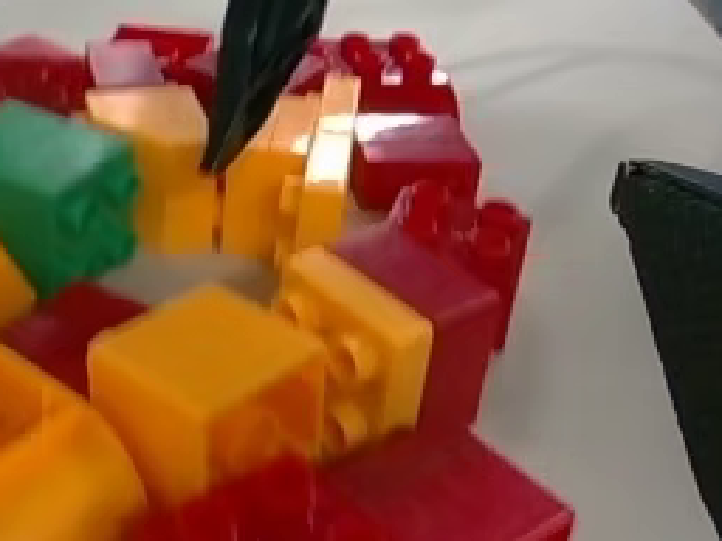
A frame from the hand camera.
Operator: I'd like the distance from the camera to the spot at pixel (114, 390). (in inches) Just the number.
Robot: 7.2
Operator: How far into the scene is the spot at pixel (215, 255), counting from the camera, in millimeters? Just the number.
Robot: 277
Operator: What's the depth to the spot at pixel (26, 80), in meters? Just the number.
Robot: 0.298
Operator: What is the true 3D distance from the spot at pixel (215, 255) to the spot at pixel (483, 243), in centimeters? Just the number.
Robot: 6.8
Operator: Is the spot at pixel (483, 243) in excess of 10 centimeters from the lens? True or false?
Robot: true
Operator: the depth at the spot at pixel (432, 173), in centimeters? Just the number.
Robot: 29.2
